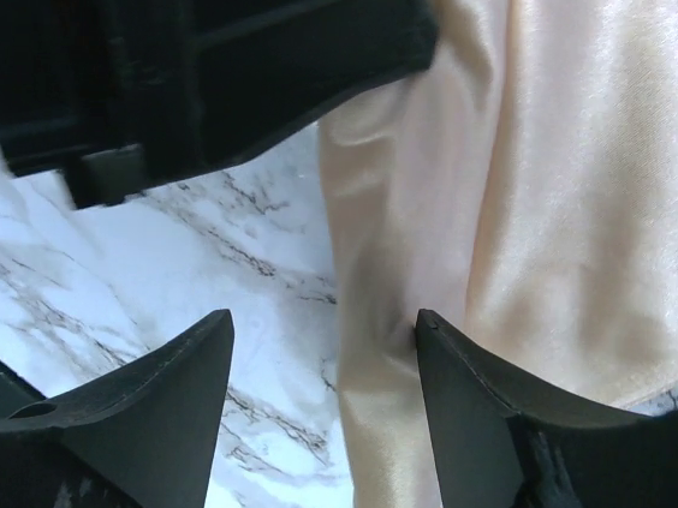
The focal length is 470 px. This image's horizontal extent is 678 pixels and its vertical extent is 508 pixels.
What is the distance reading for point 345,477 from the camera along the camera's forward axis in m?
0.235

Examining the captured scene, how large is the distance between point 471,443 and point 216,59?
82 millimetres

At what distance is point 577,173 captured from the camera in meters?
0.147

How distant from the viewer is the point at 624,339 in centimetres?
16.6

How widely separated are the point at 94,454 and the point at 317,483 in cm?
19.9

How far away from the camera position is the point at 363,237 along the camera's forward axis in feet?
0.481

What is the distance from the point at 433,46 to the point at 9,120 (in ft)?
0.323

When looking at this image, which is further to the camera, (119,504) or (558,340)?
(558,340)

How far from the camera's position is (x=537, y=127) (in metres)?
0.145

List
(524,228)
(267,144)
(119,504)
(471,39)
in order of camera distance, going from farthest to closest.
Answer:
(524,228) > (471,39) > (267,144) > (119,504)

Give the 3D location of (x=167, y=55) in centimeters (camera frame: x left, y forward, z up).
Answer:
(2.4, 6.6, 2.8)

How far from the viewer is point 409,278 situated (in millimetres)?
150

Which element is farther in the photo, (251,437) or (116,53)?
(251,437)

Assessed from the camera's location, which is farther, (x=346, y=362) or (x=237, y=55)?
(x=346, y=362)

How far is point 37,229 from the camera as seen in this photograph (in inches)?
8.46

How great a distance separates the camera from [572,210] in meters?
0.152

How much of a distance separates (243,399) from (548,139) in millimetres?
175

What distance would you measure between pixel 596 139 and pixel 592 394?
0.098 metres

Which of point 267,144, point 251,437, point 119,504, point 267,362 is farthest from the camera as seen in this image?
point 251,437

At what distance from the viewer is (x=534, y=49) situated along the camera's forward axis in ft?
0.446

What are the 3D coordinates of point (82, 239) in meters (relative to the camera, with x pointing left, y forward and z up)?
(0.115, 0.211, 0.006)

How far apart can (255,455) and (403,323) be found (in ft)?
0.453

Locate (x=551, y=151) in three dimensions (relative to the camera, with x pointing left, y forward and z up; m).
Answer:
(-0.066, 0.147, 0.032)
